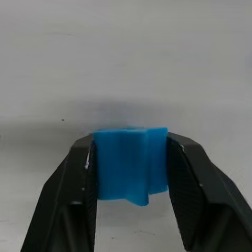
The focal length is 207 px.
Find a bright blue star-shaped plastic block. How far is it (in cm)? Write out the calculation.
Location: (132, 163)
Edges: (130, 128), (132, 203)
Apparent size = sqrt((132 - 130)**2 + (203 - 128)**2) = 75 px
Real size ~ 3.0 cm
Distance from the camera = focal length * real size / apparent size = 207 * 3.0 / 75 = 8.3 cm
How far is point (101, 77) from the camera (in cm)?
10.5
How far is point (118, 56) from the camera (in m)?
0.106
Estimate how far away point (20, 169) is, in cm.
9.8
